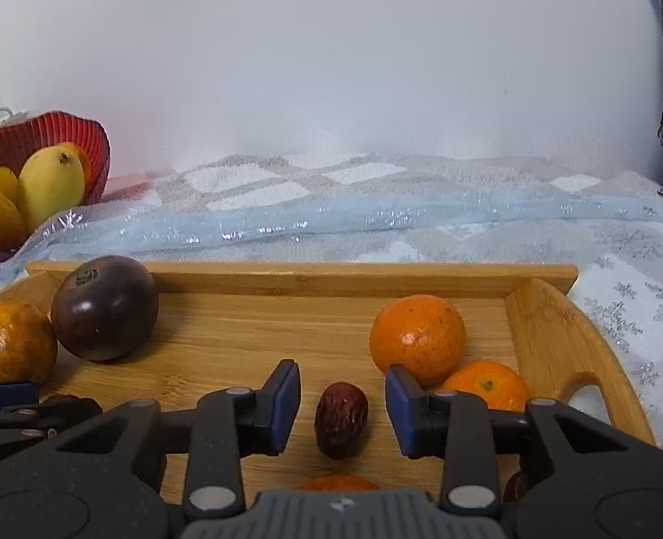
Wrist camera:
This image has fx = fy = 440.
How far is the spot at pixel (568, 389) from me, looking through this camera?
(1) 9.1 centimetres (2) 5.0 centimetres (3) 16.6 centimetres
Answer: 3
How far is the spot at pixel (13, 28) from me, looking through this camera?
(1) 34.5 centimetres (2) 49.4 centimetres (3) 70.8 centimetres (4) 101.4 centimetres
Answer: 2
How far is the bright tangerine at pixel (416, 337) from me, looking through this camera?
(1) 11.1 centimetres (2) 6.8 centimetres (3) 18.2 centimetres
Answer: 3
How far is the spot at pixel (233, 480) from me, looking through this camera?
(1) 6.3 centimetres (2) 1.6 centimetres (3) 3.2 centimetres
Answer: 1
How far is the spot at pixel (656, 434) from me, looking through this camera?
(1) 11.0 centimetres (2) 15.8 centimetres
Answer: 2
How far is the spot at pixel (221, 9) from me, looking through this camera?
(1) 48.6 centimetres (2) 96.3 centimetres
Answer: 1
